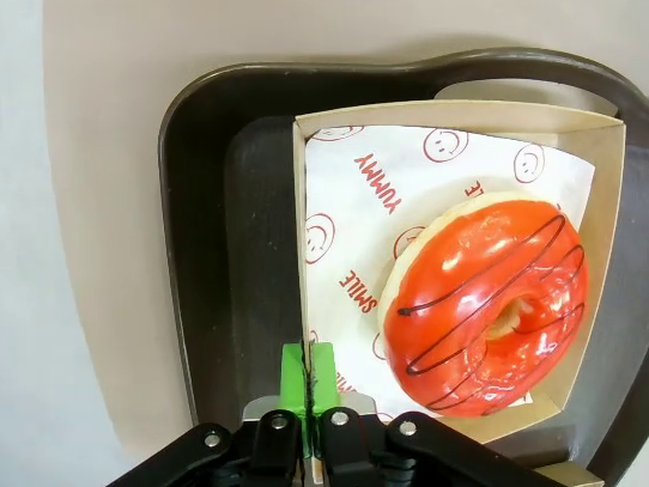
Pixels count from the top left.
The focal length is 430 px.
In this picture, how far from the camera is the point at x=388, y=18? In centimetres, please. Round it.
16 cm
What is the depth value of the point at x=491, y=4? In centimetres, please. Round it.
15 cm
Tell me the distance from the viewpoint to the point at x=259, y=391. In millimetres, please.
221 mm
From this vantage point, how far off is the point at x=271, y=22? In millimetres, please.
157 mm
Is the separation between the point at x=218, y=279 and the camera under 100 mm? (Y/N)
N
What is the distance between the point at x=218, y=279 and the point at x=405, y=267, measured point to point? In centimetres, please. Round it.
8 cm
